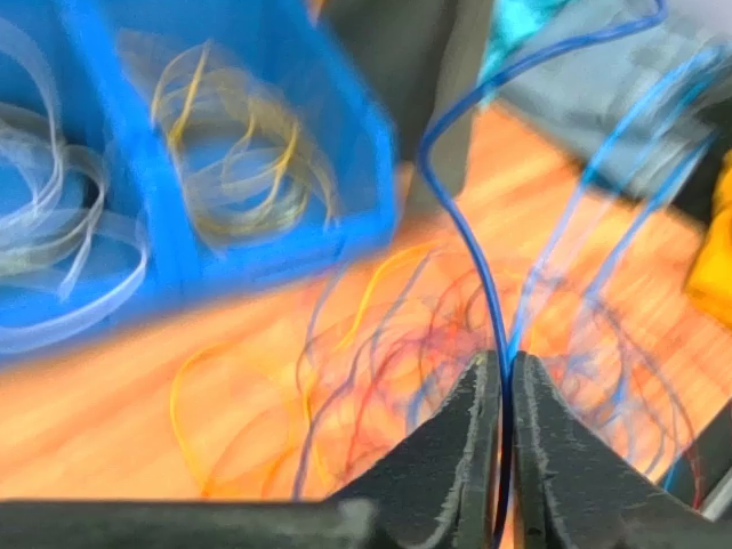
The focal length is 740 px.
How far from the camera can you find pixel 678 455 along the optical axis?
0.523 m

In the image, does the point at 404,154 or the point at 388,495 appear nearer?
the point at 388,495

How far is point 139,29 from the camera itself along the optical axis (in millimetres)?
590

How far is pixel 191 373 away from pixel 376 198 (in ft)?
0.560

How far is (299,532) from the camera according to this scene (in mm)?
33

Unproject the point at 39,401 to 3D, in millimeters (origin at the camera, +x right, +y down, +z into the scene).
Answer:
(-189, 75, 481)

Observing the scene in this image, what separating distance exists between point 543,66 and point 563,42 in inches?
1.58

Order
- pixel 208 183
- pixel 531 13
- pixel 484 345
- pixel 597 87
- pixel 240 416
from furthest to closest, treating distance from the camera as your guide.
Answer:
pixel 531 13 → pixel 597 87 → pixel 208 183 → pixel 484 345 → pixel 240 416

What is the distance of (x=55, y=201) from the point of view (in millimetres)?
551

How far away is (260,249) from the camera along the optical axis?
502 millimetres

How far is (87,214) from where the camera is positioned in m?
0.536

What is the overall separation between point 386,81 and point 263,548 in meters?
0.577

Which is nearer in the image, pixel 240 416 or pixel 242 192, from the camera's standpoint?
pixel 240 416

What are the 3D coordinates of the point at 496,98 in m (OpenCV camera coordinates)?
(0.129, -0.173, 0.720)

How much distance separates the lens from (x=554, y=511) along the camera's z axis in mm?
70

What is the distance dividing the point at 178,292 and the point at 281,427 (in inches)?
4.18

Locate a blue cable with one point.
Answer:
[426,154]

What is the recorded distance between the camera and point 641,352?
57.2 cm
